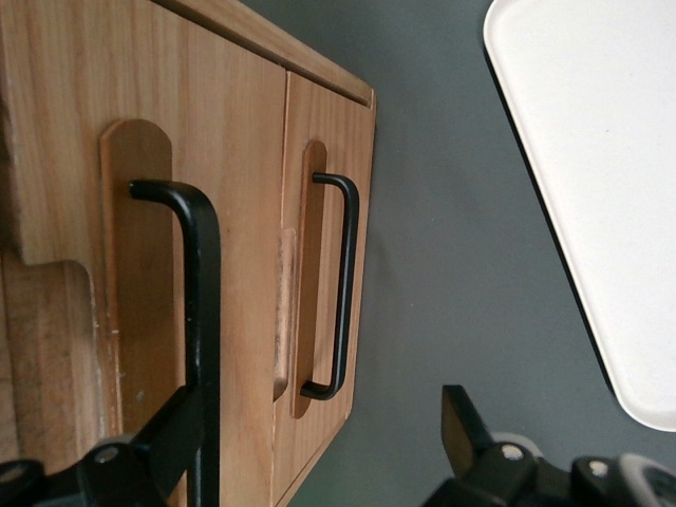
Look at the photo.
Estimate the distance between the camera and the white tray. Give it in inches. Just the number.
12.7
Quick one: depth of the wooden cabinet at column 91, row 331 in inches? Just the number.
5.7
